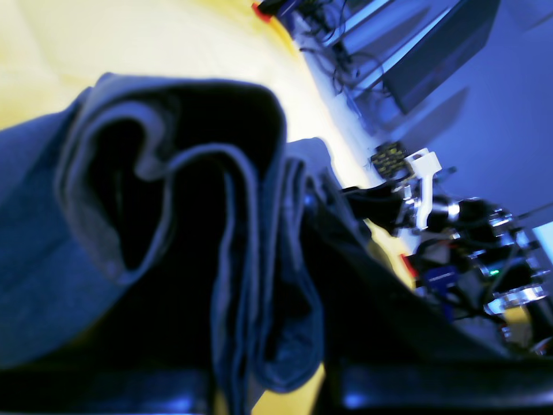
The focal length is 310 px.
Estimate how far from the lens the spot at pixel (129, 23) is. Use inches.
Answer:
10.8 inches
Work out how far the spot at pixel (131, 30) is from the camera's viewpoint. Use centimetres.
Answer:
27.0 centimetres
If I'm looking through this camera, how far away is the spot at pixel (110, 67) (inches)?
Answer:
9.0 inches
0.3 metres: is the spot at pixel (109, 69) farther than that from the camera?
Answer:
no
